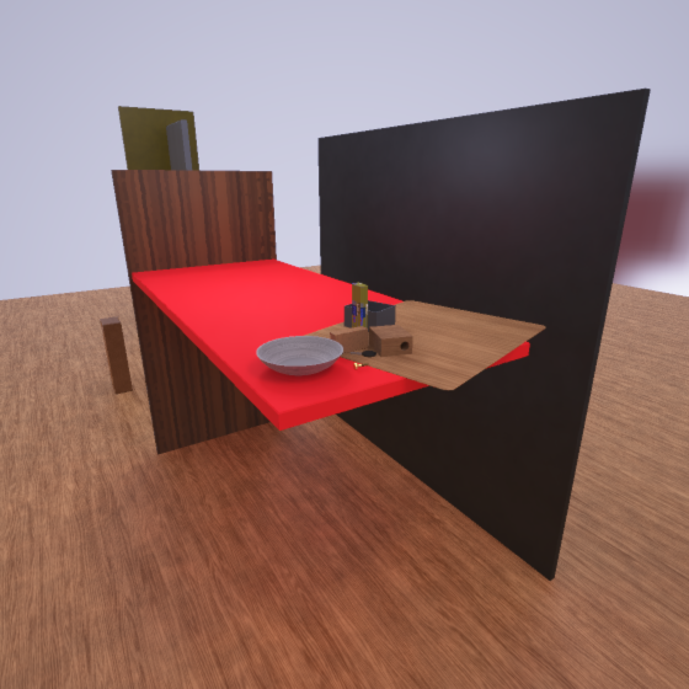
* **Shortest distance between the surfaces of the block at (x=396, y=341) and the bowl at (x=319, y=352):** 3.0 inches
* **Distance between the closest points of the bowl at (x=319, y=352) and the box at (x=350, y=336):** 0.3 inches
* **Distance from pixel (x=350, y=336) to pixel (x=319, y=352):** 2.6 inches
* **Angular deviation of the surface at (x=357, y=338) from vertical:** 0°
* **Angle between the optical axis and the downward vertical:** 70°
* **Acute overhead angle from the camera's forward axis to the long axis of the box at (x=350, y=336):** 59°
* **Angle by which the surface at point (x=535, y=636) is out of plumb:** 90°
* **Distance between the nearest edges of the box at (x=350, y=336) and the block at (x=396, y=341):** 0.3 inches
